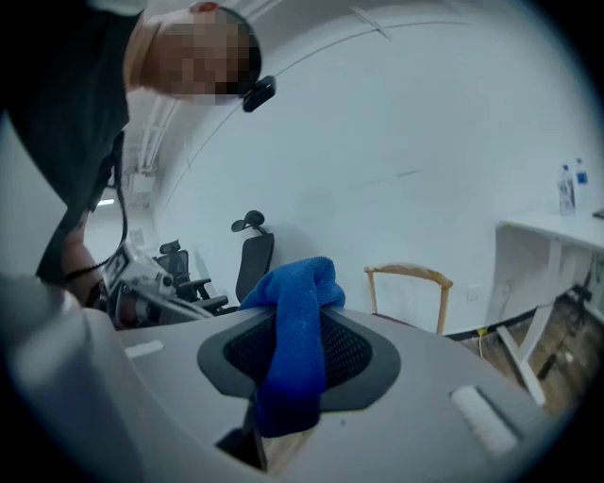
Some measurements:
**depth of the chair at (410, 272)
(Unit: cm) Roughly is fine.**
51 cm

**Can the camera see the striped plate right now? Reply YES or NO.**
NO

